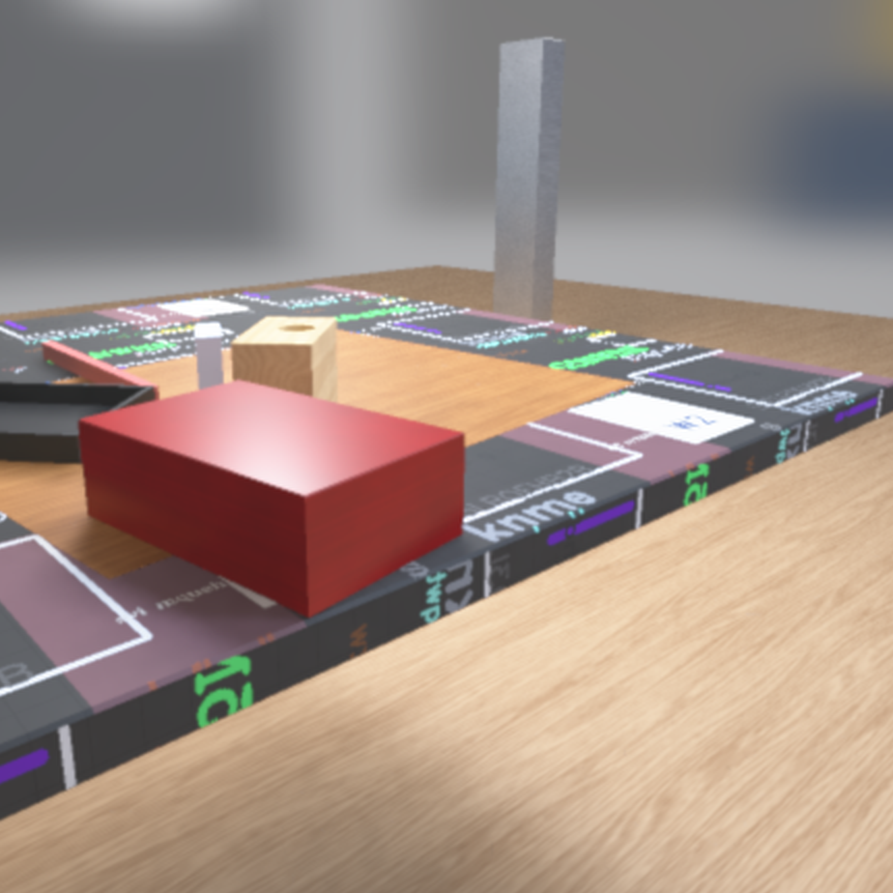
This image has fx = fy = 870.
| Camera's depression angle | 18° |
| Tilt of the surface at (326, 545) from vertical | 0° |
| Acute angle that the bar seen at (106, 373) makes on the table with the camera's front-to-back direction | 44° |
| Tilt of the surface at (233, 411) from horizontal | 0° |
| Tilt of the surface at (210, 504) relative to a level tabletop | 90° |
